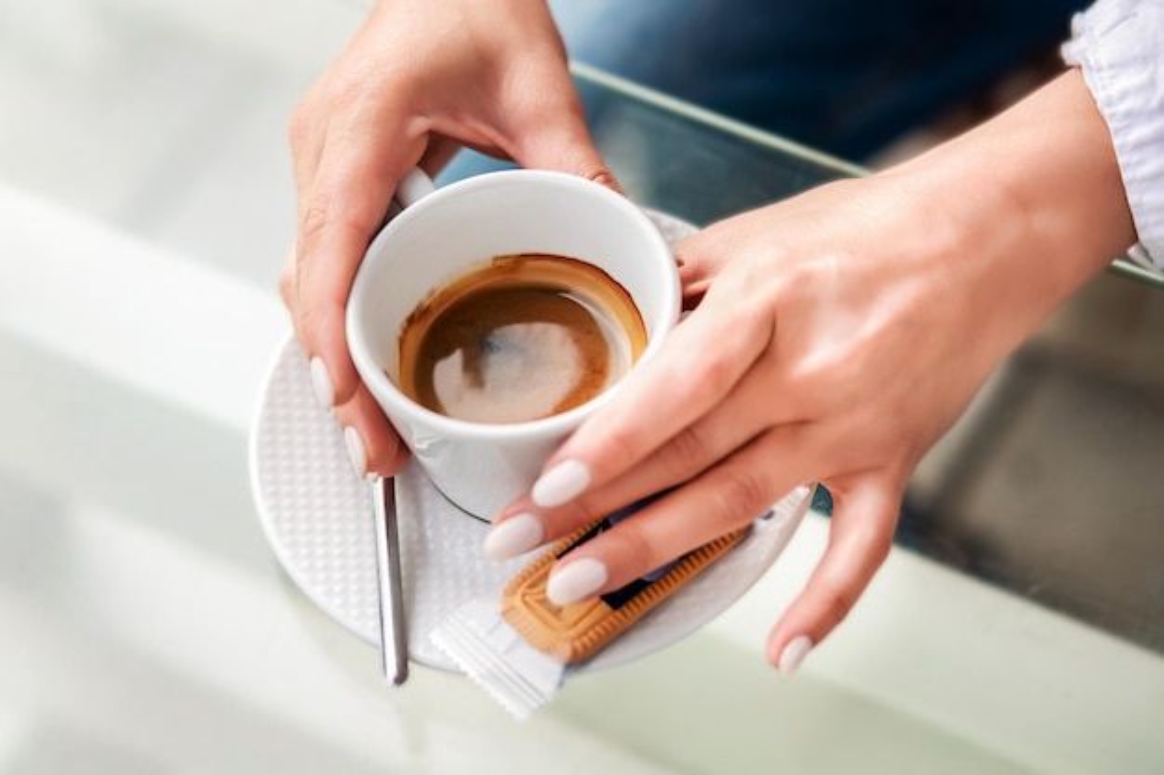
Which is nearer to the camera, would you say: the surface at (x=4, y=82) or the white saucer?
the white saucer

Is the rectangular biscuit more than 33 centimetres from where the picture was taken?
yep

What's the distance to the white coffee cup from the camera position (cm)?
around 49.4 centimetres

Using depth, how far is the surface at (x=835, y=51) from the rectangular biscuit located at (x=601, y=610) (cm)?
around 23.7 centimetres

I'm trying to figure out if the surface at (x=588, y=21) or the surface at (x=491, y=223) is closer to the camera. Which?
the surface at (x=491, y=223)

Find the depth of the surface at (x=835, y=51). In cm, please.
around 63.0 centimetres

